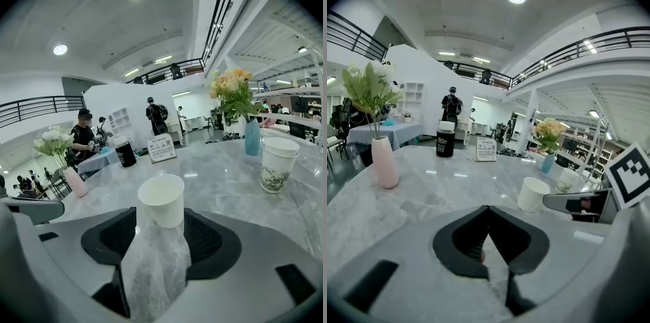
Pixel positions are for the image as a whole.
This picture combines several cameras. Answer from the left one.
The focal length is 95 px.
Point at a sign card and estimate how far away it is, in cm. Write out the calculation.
Location: (162, 148)
Opposite edges: (148, 151), (173, 144)
Size in pixels = sqrt((173 - 148)**2 + (151 - 144)**2) = 26 px
Physical size ~ 11.5 cm
Depth = focal length * physical size / size in pixels = 95 * 11.5 / 26 = 42.0 cm
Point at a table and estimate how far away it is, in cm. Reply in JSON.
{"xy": [218, 183], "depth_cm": 20.6}
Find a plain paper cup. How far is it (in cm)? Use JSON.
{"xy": [160, 200], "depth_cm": 11.9}
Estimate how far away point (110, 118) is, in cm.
334.8
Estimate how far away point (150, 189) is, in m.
0.148
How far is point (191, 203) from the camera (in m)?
0.181
